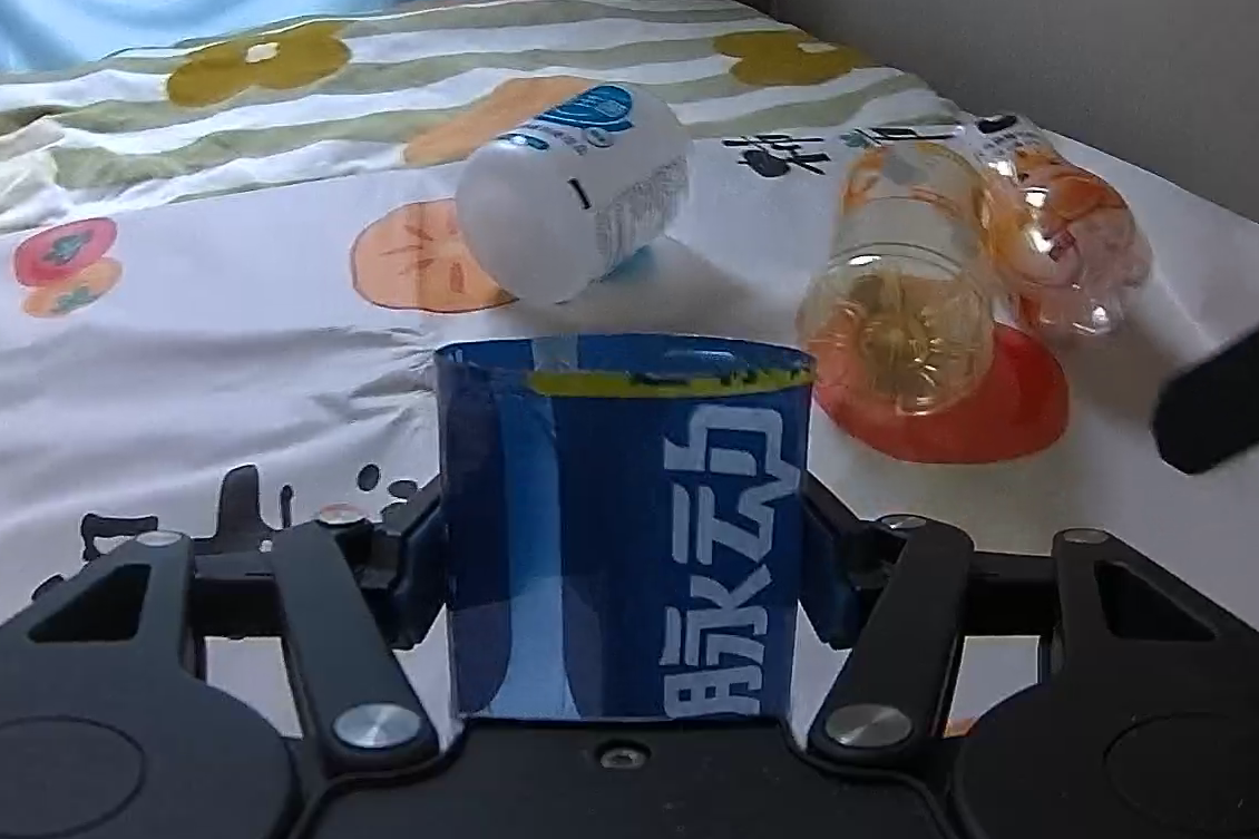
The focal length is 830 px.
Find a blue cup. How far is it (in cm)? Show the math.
Location: (618, 477)
Endpoints: (448, 529), (800, 524)
Apparent span = √((800 - 448)² + (529 - 524)²) = 352 px
Real span ≈ 5.0 cm
Distance = focal length · real span / apparent span = 830 · 5.0 / 352 = 11.8 cm
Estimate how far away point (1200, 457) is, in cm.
11.6
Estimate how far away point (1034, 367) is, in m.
0.27
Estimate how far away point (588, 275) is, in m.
0.28
